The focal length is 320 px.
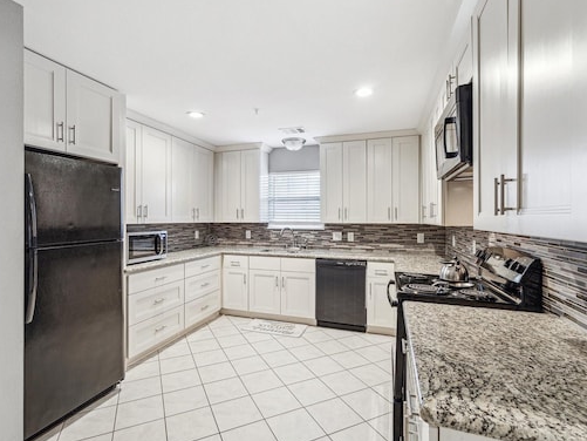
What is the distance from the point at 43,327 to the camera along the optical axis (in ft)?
5.99

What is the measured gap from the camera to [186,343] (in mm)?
3255

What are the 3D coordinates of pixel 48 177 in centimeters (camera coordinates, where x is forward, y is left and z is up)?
(183, 144, 25)

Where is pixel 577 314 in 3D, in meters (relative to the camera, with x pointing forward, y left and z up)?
(1.19, -1.04, -0.35)

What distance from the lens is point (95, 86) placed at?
2.36 meters

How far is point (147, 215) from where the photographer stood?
322cm

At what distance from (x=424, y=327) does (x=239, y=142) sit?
3714 millimetres

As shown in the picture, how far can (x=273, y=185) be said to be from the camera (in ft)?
15.3

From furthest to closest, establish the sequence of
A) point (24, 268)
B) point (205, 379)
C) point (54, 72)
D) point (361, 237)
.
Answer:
1. point (361, 237)
2. point (205, 379)
3. point (54, 72)
4. point (24, 268)

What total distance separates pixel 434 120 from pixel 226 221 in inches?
115

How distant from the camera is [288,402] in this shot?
87.8 inches

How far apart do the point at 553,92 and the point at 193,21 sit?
5.40ft

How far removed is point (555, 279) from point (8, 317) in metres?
2.51

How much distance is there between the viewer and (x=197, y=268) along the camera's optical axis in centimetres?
362

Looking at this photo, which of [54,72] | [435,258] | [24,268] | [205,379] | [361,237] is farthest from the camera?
[361,237]

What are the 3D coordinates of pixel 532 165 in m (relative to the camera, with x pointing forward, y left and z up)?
(0.83, -0.62, 0.14)

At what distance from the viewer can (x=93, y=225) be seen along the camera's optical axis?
2151 mm

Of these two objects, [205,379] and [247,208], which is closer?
[205,379]

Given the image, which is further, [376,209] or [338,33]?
[376,209]

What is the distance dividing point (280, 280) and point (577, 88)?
3.49 meters

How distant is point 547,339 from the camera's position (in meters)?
1.10

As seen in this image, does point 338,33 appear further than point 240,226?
No

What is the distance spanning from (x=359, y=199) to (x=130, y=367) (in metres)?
2.99
